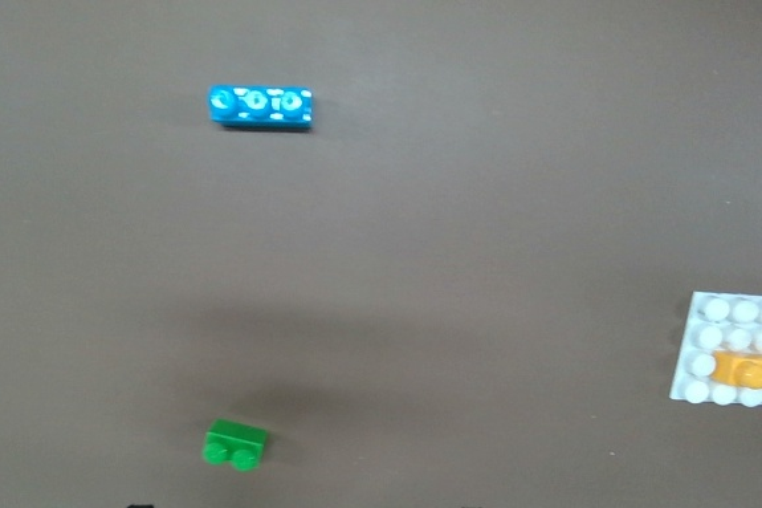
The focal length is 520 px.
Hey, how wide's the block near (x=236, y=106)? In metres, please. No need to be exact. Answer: 0.04
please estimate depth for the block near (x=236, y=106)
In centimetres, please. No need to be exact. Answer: 48
